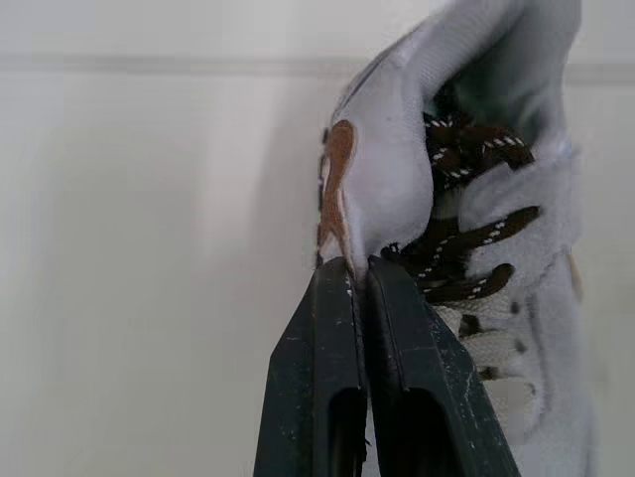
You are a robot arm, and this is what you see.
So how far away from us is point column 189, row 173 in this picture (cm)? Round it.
About 14 centimetres.

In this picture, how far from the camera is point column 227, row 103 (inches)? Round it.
About 6 inches.

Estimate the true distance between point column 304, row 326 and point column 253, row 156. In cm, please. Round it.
About 9 centimetres.

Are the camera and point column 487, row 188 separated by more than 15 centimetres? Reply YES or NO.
NO.

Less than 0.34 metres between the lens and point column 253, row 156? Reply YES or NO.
YES.

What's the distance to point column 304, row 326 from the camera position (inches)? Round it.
About 3 inches.

